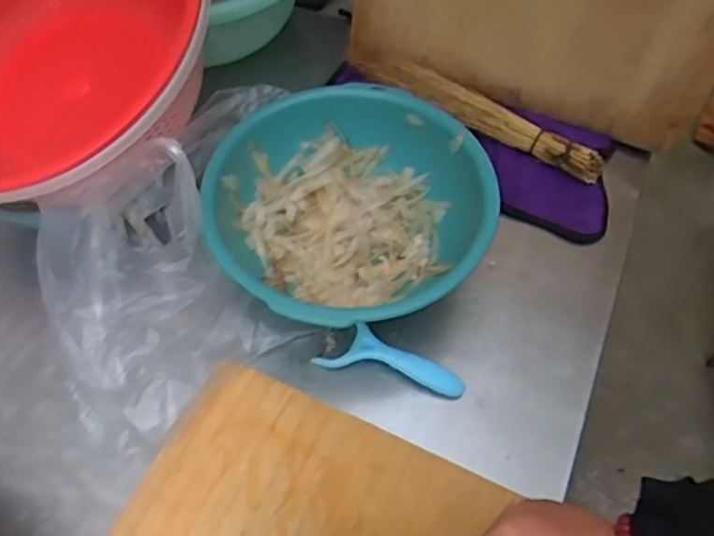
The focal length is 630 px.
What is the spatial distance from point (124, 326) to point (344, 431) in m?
0.215

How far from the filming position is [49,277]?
0.521m

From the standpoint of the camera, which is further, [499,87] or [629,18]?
[499,87]

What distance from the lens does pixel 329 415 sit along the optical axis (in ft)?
1.866

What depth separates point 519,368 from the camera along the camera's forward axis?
24.55 inches

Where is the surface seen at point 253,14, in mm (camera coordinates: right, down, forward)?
(-133, -325, 797)

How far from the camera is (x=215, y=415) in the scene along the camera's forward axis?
1.809 feet

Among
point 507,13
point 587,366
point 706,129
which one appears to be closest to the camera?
point 587,366

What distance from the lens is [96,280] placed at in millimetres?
529

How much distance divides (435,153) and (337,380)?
0.887ft

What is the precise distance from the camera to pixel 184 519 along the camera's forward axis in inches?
20.38

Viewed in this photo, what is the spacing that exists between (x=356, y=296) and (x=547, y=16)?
0.405 m

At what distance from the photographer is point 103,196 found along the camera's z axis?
535mm

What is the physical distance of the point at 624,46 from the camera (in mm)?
712

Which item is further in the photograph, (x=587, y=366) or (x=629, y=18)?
(x=629, y=18)

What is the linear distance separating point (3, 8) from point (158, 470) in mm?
541

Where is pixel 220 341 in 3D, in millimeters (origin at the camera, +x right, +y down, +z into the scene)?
(-130, 69, 590)

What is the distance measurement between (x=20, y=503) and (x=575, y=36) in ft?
2.472

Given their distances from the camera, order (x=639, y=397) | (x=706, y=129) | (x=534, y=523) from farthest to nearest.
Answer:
(x=706, y=129), (x=639, y=397), (x=534, y=523)

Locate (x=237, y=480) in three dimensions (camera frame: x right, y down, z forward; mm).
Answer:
(-102, 182, 531)

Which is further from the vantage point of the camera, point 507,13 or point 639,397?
point 639,397

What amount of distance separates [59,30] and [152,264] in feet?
1.223

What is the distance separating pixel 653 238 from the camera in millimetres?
1580
